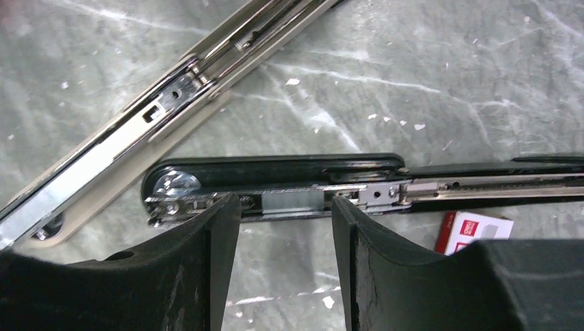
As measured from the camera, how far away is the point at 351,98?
0.18 meters

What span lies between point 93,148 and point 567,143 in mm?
282

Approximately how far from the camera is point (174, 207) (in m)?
0.15

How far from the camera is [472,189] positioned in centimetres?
16.6

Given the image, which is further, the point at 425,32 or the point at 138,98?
the point at 425,32

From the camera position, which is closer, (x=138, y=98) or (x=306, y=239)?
(x=138, y=98)

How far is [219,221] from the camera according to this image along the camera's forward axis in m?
0.11

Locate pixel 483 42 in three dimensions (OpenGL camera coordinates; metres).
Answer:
(0.113, 0.074, -0.179)

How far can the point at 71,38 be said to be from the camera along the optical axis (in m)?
0.17

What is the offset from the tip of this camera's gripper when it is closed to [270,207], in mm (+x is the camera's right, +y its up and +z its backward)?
(-8, -4, -5)

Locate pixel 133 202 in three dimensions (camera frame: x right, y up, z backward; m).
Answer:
(-0.101, -0.023, -0.182)

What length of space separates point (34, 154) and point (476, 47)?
272 mm

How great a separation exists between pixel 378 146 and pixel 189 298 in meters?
0.14

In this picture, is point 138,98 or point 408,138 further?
point 408,138

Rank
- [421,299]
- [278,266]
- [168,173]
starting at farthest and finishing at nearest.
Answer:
[278,266]
[168,173]
[421,299]

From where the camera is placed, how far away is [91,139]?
149mm

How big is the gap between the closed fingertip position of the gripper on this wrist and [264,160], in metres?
0.04

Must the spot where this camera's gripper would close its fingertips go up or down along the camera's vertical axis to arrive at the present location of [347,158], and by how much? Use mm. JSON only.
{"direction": "up", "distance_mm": 22}

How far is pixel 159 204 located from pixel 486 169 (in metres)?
0.18

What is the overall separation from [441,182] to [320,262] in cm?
9.0

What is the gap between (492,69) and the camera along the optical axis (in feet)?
0.60

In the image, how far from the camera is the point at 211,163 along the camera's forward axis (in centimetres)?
17.7

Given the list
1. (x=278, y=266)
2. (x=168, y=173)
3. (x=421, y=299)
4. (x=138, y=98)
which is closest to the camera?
(x=421, y=299)

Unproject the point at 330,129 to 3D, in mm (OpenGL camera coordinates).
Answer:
(20, 21, -182)

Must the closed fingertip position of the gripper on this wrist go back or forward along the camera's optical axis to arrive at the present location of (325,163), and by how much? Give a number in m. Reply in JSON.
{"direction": "forward", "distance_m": 0.029}

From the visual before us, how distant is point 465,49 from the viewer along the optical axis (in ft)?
0.59

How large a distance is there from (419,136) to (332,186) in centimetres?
7.0
